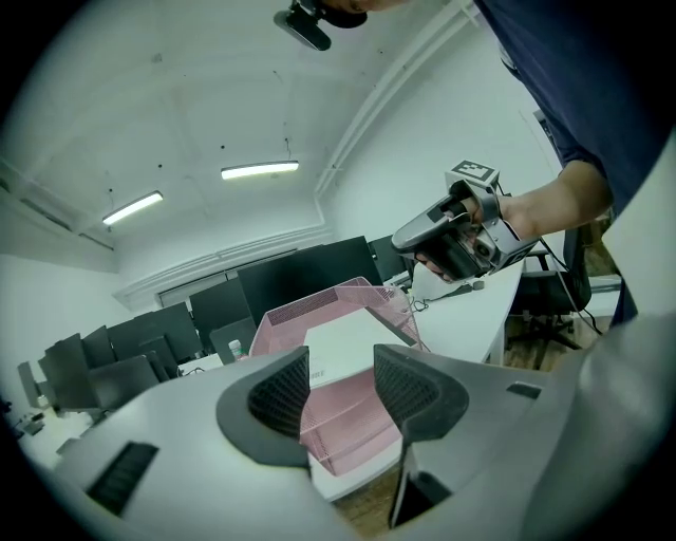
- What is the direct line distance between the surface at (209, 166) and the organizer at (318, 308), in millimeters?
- about 2973 millimeters
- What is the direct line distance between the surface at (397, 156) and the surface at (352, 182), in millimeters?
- about 1091 millimeters
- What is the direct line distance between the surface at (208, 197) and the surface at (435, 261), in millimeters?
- about 3611 millimeters
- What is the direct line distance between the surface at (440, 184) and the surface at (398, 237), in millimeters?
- about 1967 millimeters
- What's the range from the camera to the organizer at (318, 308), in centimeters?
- about 48.6 centimeters
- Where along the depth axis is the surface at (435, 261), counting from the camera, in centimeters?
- about 21.2 centimeters
